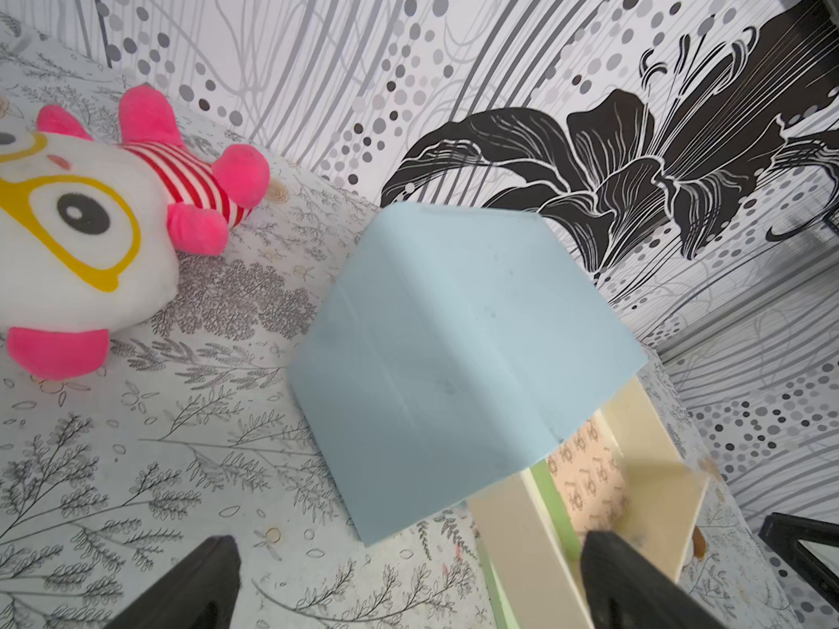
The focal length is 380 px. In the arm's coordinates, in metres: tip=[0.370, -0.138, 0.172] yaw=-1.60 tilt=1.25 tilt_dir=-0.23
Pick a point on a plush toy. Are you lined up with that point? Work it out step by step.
Plush toy: at (36, 228)
Going straight down, the gripper lands at: (241, 624)
Offset right in the picture ≈ -0.151 m
Offset up in the picture ≈ 0.128 m
Picture right, in the arm's axes = (cos(yaw), sin(yaw)) = (cos(-1.60), sin(-1.60)) = (-0.029, -1.000)
Picture up, in the arm's axes = (-sin(yaw), cos(yaw)) = (1.000, -0.029)
Move = offset right × picture right + offset up × picture up = -0.151 × (-0.029, -1.000) + 0.128 × (1.000, -0.029) = (0.132, 0.147) m
Target = tip + move = (0.370, -0.138) + (0.132, 0.147) = (0.502, 0.009) m
Distance to move = √(0.132² + 0.147²) = 0.198 m
Lined up (within 0.02 m)? 0.198 ≥ 0.02, so no
